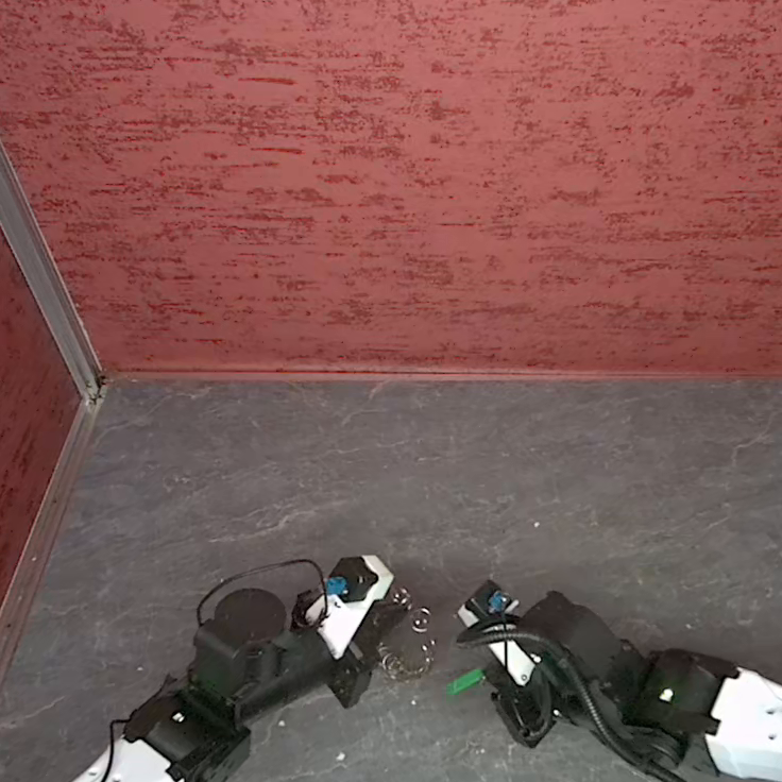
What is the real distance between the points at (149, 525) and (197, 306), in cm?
34.2
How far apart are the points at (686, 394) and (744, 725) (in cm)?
77.6
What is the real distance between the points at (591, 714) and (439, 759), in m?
0.321
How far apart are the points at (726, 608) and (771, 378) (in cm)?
44.9
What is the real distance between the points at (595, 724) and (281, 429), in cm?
72.7
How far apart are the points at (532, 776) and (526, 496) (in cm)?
38.3
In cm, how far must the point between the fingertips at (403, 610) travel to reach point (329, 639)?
10.4
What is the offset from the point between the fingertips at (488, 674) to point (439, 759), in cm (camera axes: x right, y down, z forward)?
-5.1, 10.9, 5.0
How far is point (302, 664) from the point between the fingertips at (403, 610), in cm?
13.7
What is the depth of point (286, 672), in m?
0.670
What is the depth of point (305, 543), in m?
1.039
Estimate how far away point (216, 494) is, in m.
1.097
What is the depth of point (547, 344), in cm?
122.3
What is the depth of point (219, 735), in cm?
60.9
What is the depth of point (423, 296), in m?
1.145
